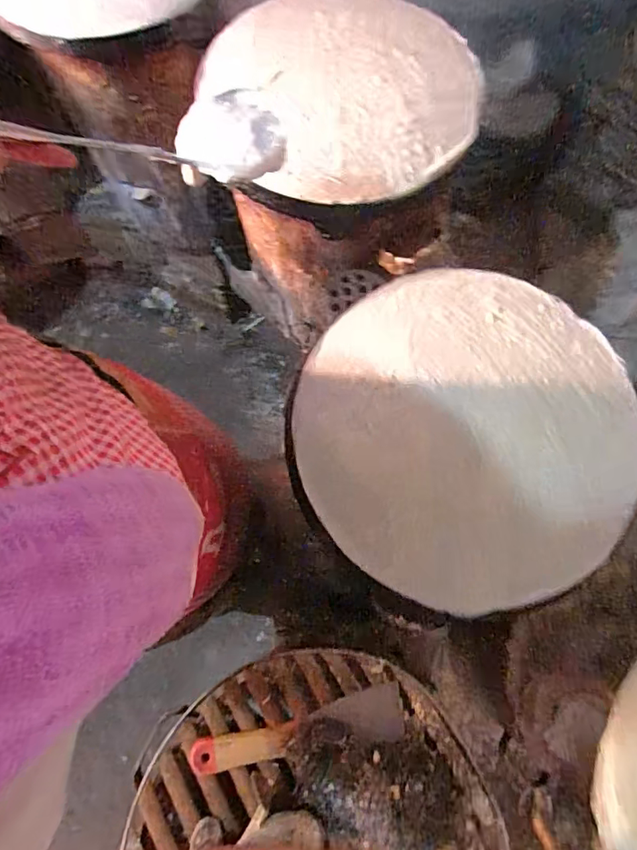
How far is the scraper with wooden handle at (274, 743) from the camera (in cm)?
51.4
